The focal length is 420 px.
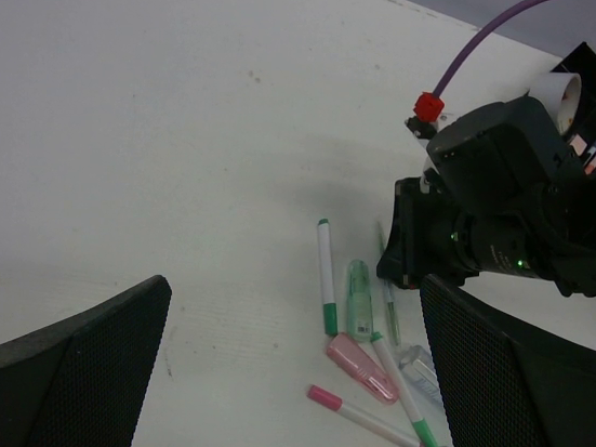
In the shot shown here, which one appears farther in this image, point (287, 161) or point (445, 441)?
point (287, 161)

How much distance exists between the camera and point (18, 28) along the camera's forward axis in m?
0.445

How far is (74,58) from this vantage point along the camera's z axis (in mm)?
450

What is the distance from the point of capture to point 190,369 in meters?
0.362

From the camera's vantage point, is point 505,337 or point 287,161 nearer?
point 505,337

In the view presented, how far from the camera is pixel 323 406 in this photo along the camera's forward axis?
0.381 m

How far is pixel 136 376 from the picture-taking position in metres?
0.127

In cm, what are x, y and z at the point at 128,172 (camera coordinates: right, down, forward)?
(-16.5, -4.9, 41.7)

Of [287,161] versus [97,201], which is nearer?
[97,201]

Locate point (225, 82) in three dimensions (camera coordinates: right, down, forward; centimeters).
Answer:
(-8.3, -16.2, 49.5)

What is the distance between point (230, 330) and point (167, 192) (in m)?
0.150

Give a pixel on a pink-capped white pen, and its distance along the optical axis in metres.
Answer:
(362, 417), 0.383 metres

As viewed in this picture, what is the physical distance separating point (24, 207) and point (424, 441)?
42.6 cm

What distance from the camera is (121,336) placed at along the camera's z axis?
11.8cm

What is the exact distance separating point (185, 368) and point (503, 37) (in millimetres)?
715

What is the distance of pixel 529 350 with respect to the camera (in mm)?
78

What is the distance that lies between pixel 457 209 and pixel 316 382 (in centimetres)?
20.2

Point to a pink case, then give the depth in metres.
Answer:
[360, 367], 0.397 metres

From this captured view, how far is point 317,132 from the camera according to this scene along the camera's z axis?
505mm
